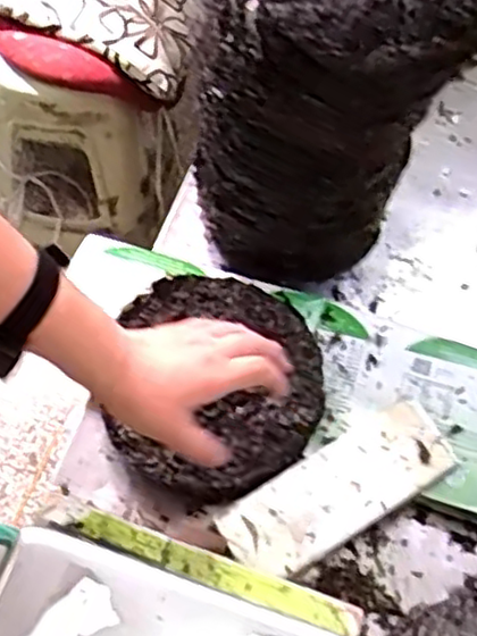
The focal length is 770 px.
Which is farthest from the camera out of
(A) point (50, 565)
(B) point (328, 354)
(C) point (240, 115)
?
(B) point (328, 354)

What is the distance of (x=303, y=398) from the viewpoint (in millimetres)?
697

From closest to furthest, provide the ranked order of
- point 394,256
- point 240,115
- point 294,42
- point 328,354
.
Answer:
point 294,42 → point 240,115 → point 328,354 → point 394,256

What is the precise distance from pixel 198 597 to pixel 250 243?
396 millimetres

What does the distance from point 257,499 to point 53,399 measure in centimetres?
78.6

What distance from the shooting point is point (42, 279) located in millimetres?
497

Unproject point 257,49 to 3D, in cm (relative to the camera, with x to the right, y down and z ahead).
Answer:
(1.4, -19.9, 55.8)

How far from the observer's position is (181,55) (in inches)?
47.94

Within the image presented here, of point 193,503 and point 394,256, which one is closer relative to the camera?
point 193,503

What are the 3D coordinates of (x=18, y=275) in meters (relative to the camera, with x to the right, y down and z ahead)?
(-0.140, -0.027, 0.485)

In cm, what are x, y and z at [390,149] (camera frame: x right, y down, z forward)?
(12.8, -14.3, 65.0)

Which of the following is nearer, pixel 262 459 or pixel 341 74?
pixel 341 74

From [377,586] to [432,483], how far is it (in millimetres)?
96

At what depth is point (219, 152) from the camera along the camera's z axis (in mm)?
692

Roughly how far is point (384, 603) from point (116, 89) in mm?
812

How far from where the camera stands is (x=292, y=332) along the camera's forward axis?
723mm

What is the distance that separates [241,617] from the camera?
1.542 ft

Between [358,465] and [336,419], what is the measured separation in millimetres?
54

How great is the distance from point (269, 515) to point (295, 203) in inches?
10.65

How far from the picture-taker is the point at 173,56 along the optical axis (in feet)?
3.956

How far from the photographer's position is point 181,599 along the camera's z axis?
0.470 metres

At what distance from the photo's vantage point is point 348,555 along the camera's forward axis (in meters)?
0.680

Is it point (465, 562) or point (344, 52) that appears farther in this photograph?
point (465, 562)
